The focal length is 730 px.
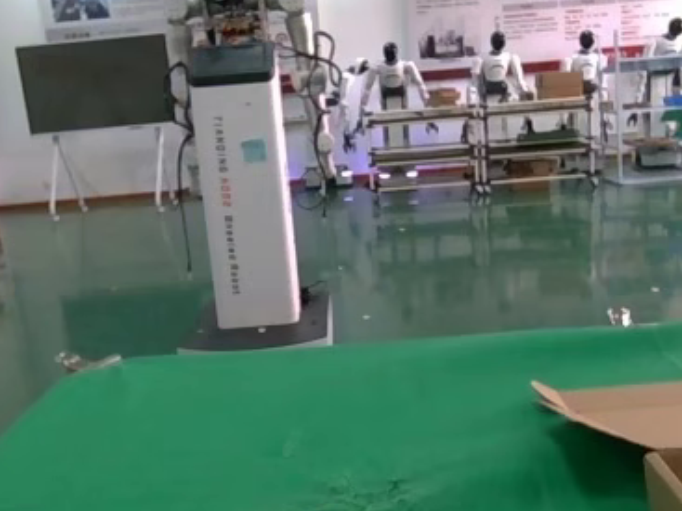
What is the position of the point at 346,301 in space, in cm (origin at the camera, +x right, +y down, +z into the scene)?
(2.8, 23.6, 366.5)

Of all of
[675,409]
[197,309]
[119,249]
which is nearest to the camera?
[675,409]

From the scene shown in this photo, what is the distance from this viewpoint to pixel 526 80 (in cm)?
661.7

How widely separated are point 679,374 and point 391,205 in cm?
488.6

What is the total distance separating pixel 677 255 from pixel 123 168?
5004mm

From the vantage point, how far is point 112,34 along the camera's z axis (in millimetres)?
6792

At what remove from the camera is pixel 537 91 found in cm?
615.6

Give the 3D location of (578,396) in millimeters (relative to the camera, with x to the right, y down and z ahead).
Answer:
(232, 138, 706)

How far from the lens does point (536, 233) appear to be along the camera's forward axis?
4653mm

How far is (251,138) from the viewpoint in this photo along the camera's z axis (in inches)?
109.05

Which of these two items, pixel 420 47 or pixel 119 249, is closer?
pixel 119 249

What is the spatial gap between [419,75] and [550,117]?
115.6 cm

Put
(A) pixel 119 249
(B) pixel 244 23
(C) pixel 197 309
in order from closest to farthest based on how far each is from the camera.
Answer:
1. (B) pixel 244 23
2. (C) pixel 197 309
3. (A) pixel 119 249

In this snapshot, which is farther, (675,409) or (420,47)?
(420,47)

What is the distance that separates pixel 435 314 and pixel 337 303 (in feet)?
1.713

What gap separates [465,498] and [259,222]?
226.0 cm

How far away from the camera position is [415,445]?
653 millimetres

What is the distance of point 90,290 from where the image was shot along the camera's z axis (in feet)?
14.538

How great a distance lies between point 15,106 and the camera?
7.035m

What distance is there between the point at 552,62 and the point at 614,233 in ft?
9.193

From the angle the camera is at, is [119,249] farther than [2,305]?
Yes

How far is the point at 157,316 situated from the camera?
3929 mm

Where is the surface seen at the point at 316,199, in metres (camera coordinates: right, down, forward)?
(-0.199, -0.455, 6.068)
